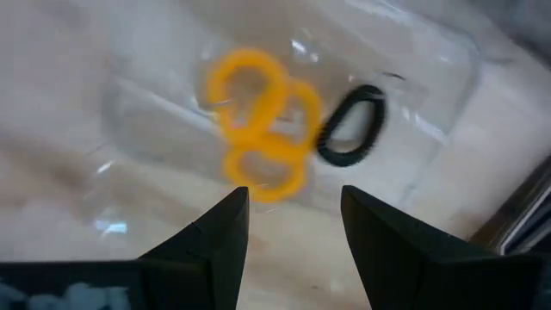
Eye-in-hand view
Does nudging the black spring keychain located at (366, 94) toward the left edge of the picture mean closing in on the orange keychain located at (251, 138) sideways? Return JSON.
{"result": "yes"}
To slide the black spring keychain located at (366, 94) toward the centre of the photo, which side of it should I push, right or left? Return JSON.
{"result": "right"}
